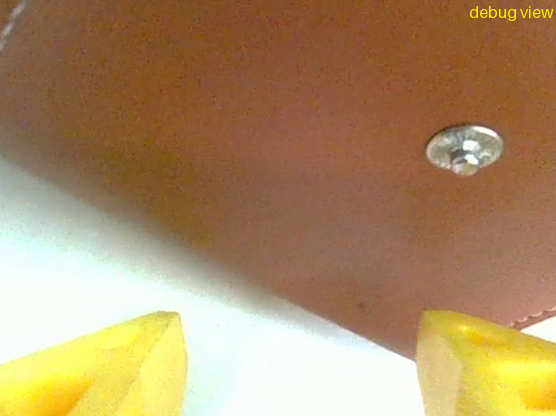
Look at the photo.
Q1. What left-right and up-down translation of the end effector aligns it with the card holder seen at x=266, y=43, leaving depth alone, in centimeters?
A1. It needs 0.4 centimeters to the left and 5.6 centimeters up.

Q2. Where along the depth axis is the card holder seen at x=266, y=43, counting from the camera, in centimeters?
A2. Somewhere near 5.7 centimeters.

